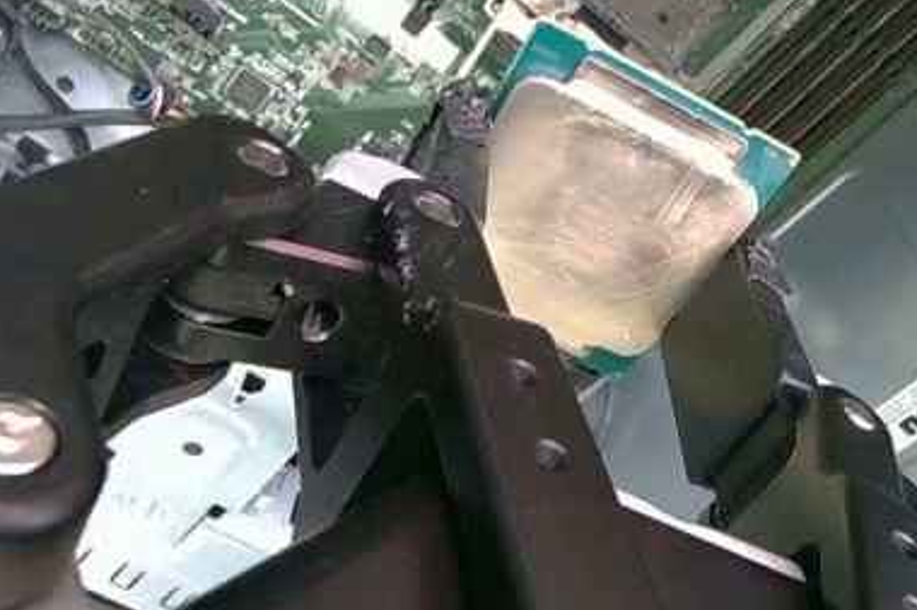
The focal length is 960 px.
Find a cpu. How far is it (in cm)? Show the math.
Pixel: (609, 208)
Opposite edges: (488, 143), (708, 268)
Size in pixels = √((708 - 488)² + (268 - 143)²) = 253 px
True size ≈ 4.0 cm
Depth = focal length · true size / size in pixels = 960 · 4.0 / 253 = 15.2 cm
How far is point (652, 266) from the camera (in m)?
0.15
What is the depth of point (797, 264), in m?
0.31
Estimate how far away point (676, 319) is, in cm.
15.6
